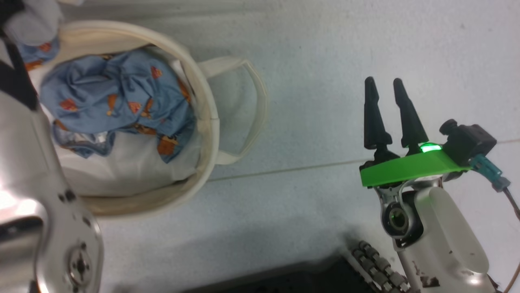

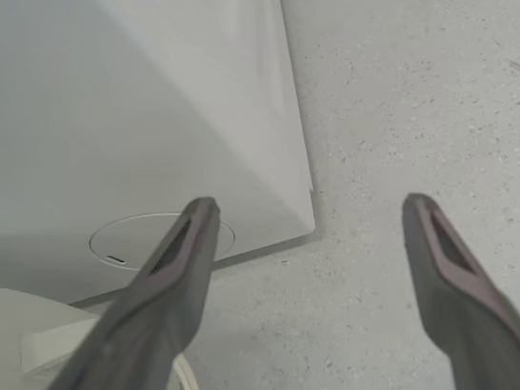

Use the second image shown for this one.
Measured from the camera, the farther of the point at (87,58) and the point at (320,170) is the point at (320,170).
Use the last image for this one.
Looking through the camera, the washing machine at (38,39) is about 20.4 centimeters away.
